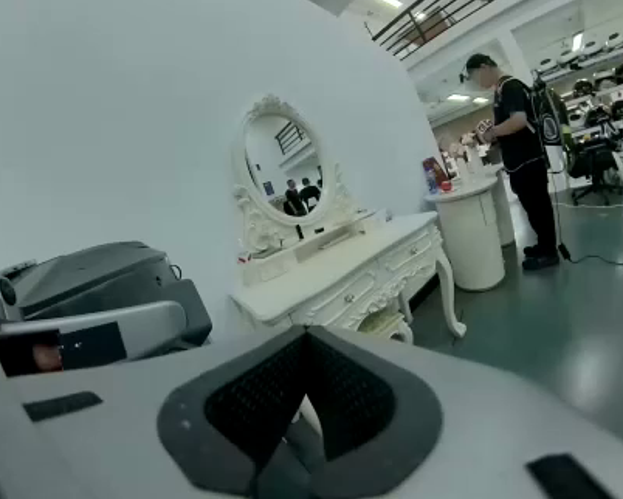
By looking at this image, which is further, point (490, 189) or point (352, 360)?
point (490, 189)

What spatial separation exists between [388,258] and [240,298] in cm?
59.0

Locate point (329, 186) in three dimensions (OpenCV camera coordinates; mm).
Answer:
(100, -345, 1255)

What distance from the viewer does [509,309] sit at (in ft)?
4.023

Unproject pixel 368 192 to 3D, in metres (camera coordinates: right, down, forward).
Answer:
(0.357, -0.349, 1.416)

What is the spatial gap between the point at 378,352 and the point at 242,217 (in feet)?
3.280

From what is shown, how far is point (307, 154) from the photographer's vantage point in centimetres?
123.4

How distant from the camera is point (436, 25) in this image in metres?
2.498

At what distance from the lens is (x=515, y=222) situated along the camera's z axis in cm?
218.1

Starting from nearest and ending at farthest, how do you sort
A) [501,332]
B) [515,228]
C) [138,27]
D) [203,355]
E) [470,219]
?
[203,355] < [138,27] < [501,332] < [470,219] < [515,228]

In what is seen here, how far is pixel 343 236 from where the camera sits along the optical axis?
4.019 ft

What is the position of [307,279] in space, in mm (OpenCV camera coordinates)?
(-13, 106, 822)

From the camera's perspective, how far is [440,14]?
7.898 feet

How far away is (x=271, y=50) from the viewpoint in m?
1.073

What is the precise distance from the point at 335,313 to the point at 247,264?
39.7cm

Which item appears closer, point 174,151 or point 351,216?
point 174,151

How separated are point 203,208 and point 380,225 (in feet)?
2.859

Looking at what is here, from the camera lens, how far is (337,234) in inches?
47.28

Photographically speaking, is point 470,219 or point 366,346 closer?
point 366,346

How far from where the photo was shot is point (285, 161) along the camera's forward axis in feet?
3.849

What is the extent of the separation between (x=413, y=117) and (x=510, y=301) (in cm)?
166.2

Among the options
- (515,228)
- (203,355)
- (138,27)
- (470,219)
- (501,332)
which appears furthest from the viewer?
(515,228)

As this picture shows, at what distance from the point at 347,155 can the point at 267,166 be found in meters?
0.526
